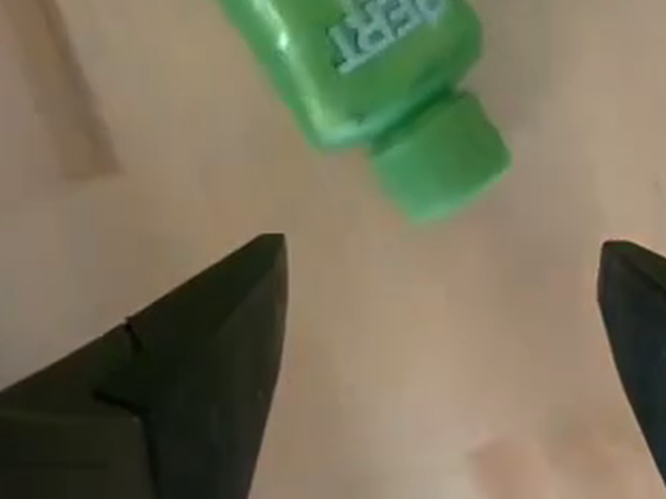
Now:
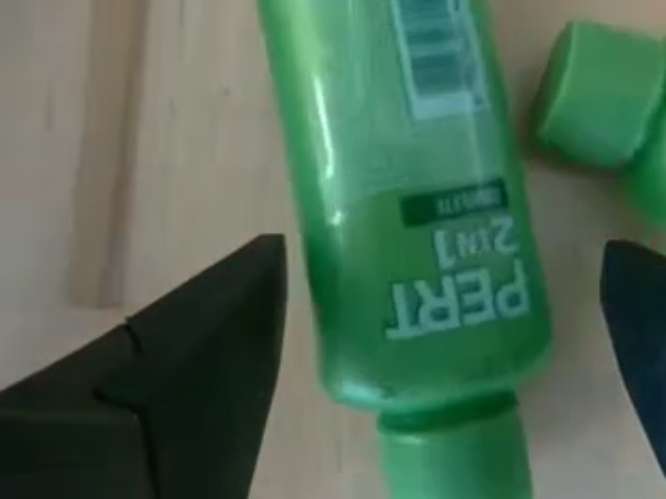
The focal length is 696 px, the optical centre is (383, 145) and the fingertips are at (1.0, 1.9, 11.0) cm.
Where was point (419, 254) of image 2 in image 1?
out of view
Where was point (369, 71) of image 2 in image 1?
out of view
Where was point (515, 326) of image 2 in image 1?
[442, 23]
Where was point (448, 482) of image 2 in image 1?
[436, 171]
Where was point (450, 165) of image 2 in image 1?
out of view
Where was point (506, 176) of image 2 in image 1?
out of view
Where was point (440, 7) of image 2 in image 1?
out of view
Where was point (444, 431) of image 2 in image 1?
[419, 129]
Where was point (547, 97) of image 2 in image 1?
out of view
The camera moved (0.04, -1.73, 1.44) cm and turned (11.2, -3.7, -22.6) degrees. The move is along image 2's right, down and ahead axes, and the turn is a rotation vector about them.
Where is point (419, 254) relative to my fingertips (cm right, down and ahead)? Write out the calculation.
Match in image 1: out of view, so can't triangulate
Depth by eye: about 9.8 cm
Right of the camera = (x - centre x) * depth / focal length = (419 - 383) * 9.8 / 696 = 0.5 cm
Down from the camera = (y - centre y) * depth / focal length = (254 - 145) * 9.8 / 696 = 1.5 cm
Offset = (right, down, depth) - fingertips = (0.5, 1.5, 9.8) - (1.0, 1.9, 11.0) = (-0.5, -0.4, -1.2) cm
Is that point where the fingertips would close? yes
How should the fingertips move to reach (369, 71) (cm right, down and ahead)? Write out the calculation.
Match in image 1: out of view, so can't triangulate
Depth by eye: about 10.2 cm
Right of the camera = (x - centre x) * depth / focal length = (369 - 383) * 10.2 / 696 = -0.2 cm
Down from the camera = (y - centre y) * depth / focal length = (71 - 145) * 10.2 / 696 = -1.1 cm
Offset = (right, down, depth) - fingertips = (-0.2, -1.1, 10.2) - (1.0, 1.9, 11.0) = (-1.2, -3.0, -0.8) cm
Is that point where the fingertips would close? no
